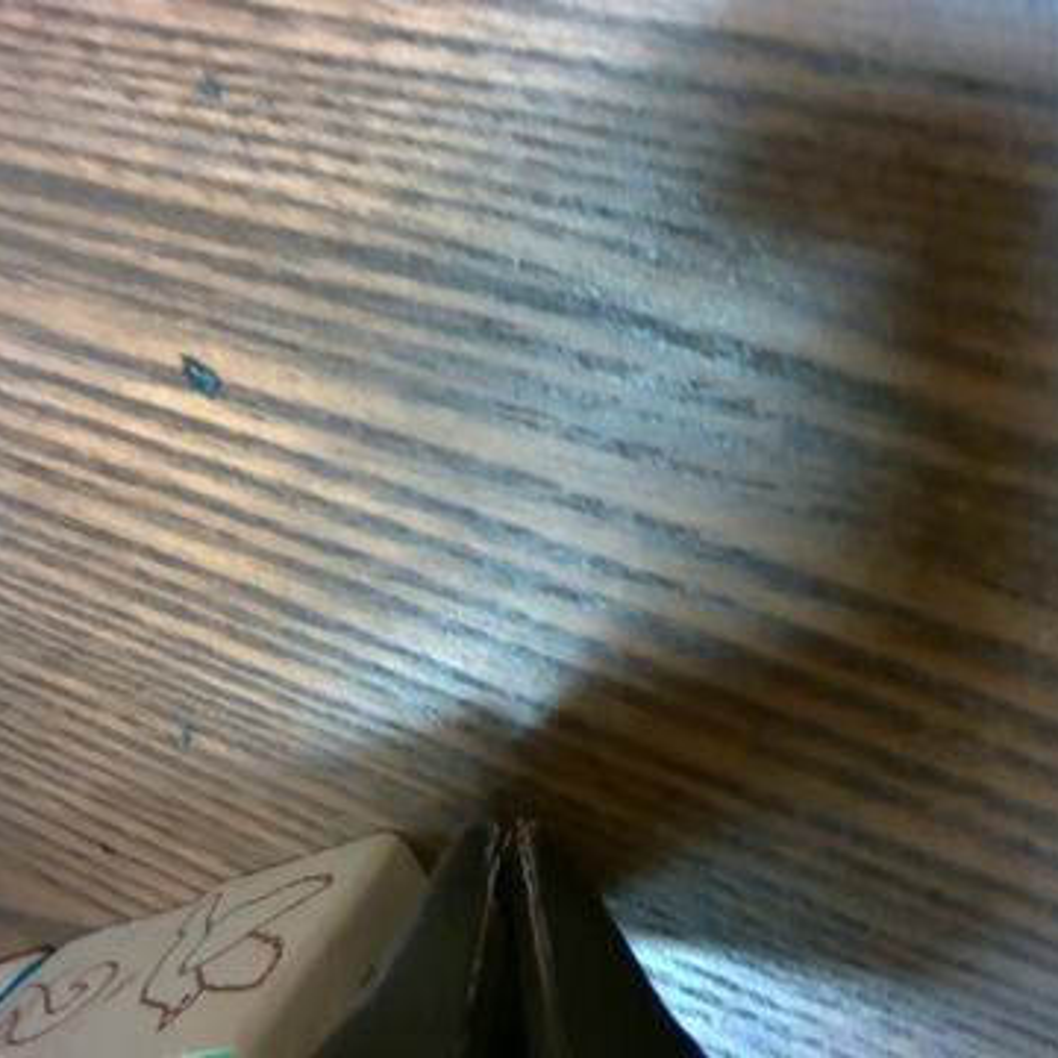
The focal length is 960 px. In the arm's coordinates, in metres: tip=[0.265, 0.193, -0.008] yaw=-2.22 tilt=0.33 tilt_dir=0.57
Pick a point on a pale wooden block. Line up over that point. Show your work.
Pale wooden block: pixel (307, 953)
Spot straight below the gripper: (510, 855)
Error right in the image ≈ -0.015 m
Error up in the image ≈ -0.002 m
Image right, in the arm's axes = (cos(yaw), sin(yaw)) = (cos(-2.22), sin(-2.22)) = (-0.605, -0.797)
Image up, in the arm's axes = (-sin(yaw), cos(yaw)) = (0.797, -0.605)
Move = error right × image right + error up × image up = -0.015 × (-0.605, -0.797) + (-0.002) × (0.797, -0.605) = (0.007, 0.013) m
Goal = tip + move = (0.265, 0.193) + (0.007, 0.013) = (0.272, 0.206) m
Distance to move = √(0.007² + 0.013²) = 0.015 m
Lined up already (within 0.02 m)? 0.015 < 0.02, so yes
